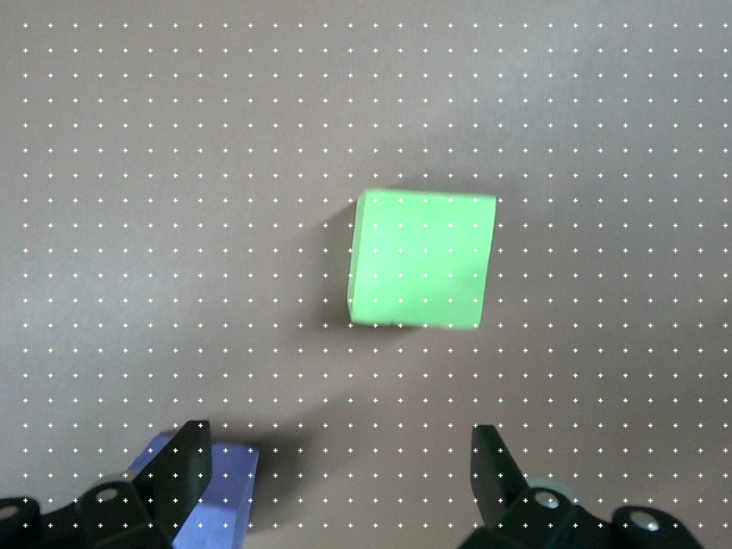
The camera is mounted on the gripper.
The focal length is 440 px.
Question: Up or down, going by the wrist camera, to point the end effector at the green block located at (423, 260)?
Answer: up

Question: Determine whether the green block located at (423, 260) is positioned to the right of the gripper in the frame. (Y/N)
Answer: Y

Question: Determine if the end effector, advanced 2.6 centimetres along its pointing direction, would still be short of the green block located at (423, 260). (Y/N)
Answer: Y

